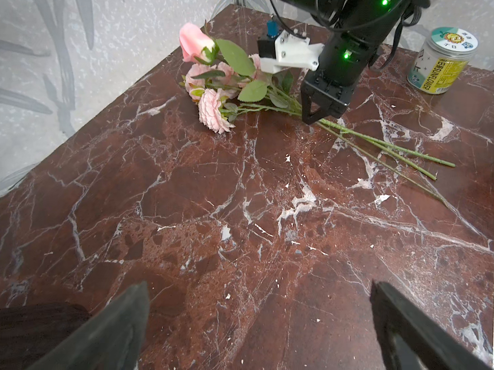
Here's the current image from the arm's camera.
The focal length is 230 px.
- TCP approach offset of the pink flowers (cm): 32
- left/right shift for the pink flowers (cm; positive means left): 8
